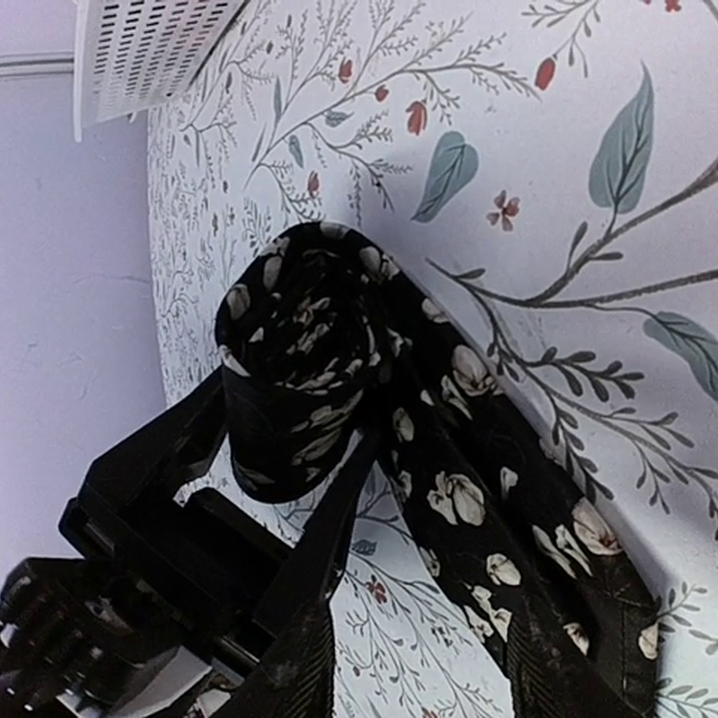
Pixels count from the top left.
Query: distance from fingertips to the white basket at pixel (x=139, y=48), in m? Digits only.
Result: 0.348
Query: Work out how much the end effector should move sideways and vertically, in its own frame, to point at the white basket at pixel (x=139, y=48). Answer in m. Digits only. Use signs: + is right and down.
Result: -0.177, -0.158
